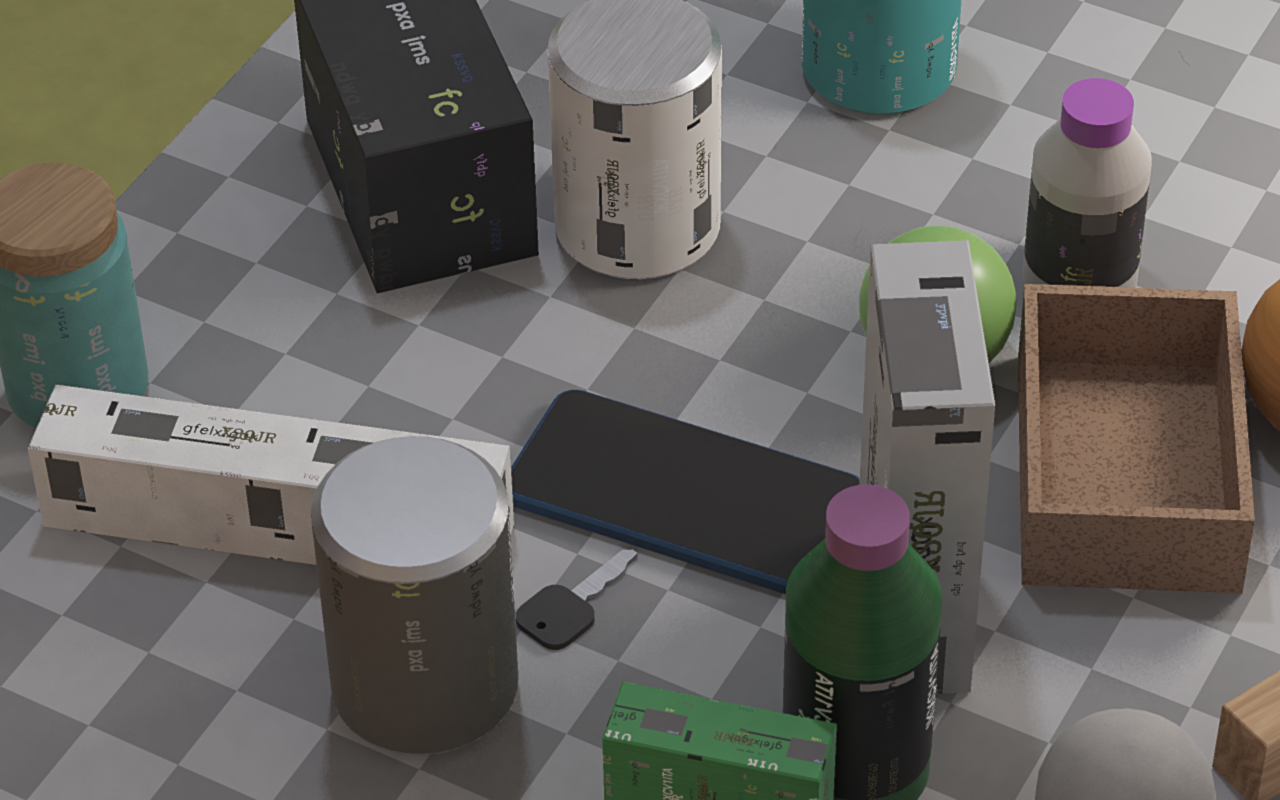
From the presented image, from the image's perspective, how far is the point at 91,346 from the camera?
1.467m

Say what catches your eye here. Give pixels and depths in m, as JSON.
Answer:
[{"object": "bottle", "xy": [866, 645], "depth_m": 1.286}, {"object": "key", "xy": [568, 606], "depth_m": 1.433}]

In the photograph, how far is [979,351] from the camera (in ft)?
4.277

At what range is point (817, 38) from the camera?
5.328ft

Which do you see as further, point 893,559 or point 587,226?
point 587,226

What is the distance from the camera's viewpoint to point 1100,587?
1440 millimetres

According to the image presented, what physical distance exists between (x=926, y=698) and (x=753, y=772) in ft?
0.248

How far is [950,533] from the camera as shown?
1334mm

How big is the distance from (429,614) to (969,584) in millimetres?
207

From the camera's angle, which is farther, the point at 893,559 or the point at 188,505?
the point at 188,505

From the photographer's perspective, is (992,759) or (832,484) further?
(832,484)

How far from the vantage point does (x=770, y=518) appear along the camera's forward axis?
1458 mm

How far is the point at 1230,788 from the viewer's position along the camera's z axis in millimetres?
1369

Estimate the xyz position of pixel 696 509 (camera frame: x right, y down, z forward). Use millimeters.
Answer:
(23, 45, 1462)

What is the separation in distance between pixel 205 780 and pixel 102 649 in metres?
0.082

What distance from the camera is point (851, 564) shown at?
127.4 centimetres

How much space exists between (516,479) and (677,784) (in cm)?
20.6

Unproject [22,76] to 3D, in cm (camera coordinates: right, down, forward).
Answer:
(-49.2, -25.8, 283.2)
